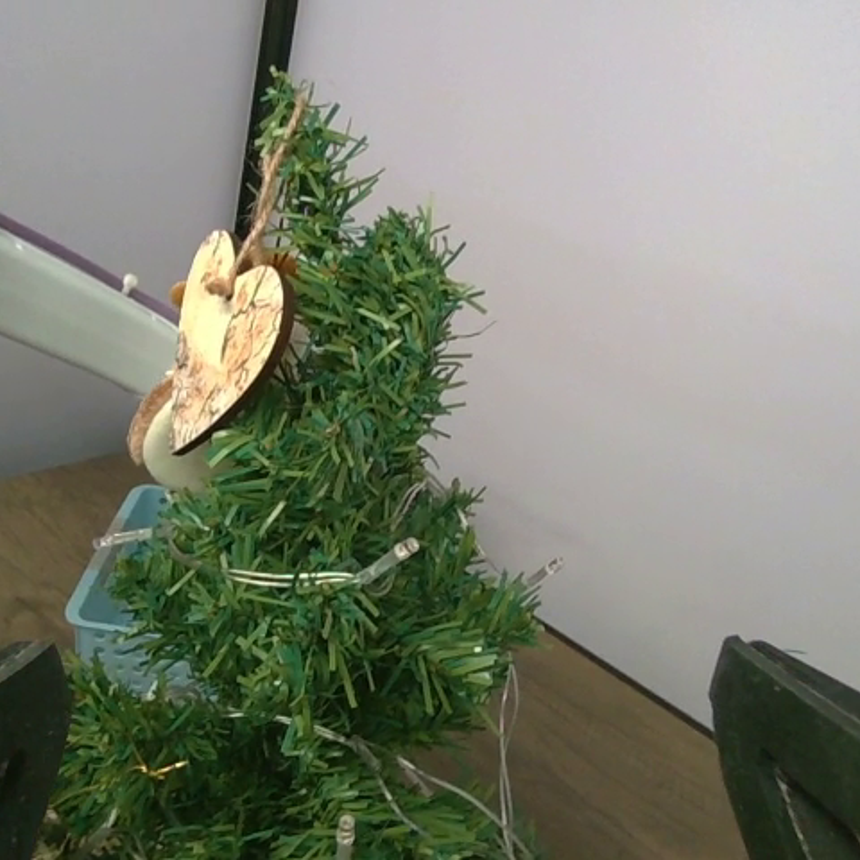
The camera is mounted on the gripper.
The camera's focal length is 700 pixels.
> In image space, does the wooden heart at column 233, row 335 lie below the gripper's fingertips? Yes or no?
No
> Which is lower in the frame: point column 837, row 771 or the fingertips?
Point column 837, row 771
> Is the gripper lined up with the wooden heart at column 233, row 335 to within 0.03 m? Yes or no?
No
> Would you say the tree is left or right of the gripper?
Left
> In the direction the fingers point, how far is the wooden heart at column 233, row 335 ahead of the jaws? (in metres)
0.149 m
